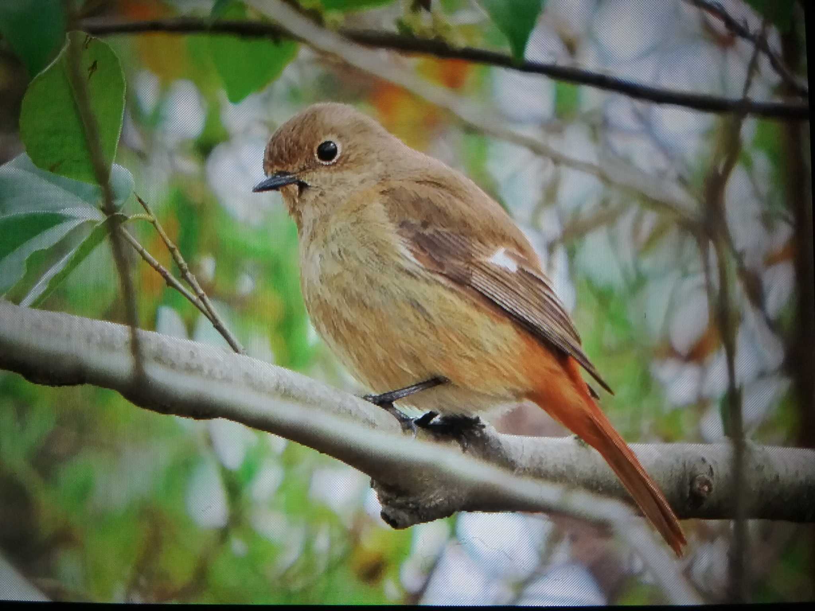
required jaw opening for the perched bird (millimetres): 51
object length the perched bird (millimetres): 136
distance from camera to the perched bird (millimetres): 296
